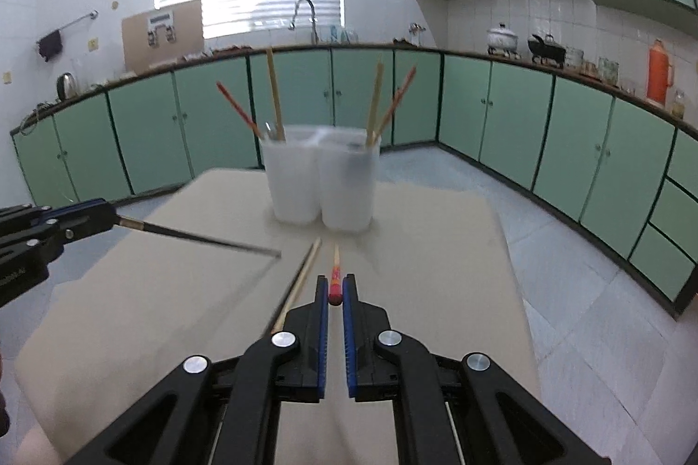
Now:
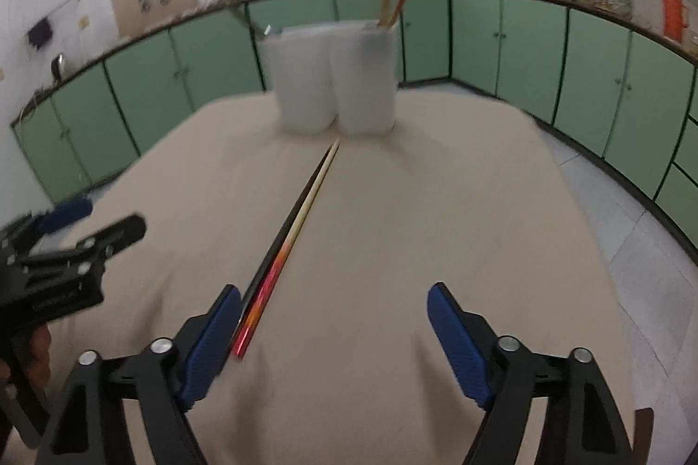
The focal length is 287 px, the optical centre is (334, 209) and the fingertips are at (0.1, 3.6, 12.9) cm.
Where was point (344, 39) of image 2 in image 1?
[332, 155]
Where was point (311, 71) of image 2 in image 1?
[301, 175]
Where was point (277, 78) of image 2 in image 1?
[271, 174]
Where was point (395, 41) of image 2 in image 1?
[378, 152]
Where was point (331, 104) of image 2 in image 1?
[318, 203]
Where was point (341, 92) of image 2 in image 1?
[326, 196]
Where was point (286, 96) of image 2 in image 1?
[279, 192]
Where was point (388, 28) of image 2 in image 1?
[372, 146]
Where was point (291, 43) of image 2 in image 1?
[286, 150]
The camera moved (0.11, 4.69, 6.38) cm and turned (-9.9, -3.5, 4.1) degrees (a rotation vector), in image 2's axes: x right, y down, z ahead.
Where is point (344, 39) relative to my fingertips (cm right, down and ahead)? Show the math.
In image 1: (332, 155)
Lens distortion: too large to triangulate
Depth ≈ 24.0 cm
Right of the camera ≈ 1.0 cm
Down from the camera ≈ -16.3 cm
Offset = (right, down, depth) - fingertips = (1.0, -16.3, 24.0) - (0.1, 3.6, 12.9) = (0.9, -19.9, 11.1) cm
Is that point where the fingertips would close? no
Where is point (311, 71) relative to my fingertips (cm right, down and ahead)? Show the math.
In image 1: (301, 175)
Lens distortion: too large to triangulate
Depth ≈ 28.1 cm
Right of the camera ≈ -2.4 cm
Down from the camera ≈ -14.8 cm
Offset = (right, down, depth) - fingertips = (-2.4, -14.8, 28.1) - (0.1, 3.6, 12.9) = (-2.5, -18.4, 15.2) cm
Is that point where the fingertips would close? no
